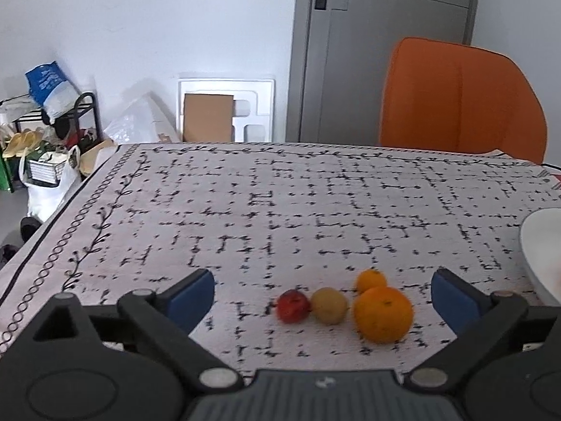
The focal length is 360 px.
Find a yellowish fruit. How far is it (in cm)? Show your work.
Location: (329, 305)
Edge pixels: (329, 287), (329, 325)
Size in the image = 325 − 287 = 38 px
Actual size ≈ 2.6 cm
Distance = focal length × actual size ÷ size in the image = 360 × 2.6 ÷ 38 = 24.6 cm
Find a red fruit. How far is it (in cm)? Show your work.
Location: (293, 306)
Edge pixels: (275, 315), (308, 299)
Size in the image = √((308 − 275)² + (315 − 299)²) = 37 px
Actual size ≈ 2.5 cm
Distance = focal length × actual size ÷ size in the image = 360 × 2.5 ÷ 37 = 24.3 cm
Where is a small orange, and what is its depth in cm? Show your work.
Location: (372, 281)
Edge pixels: (354, 284), (384, 275)
Size in the image = √((384 − 354)² + (284 − 275)²) = 31 px
Actual size ≈ 2.3 cm
Distance = focal length × actual size ÷ size in the image = 360 × 2.3 ÷ 31 = 26.7 cm
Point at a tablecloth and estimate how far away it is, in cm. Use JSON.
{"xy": [328, 203], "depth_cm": 36.9}
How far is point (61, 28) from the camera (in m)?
1.28
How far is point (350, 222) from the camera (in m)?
0.34
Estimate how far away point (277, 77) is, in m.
1.56
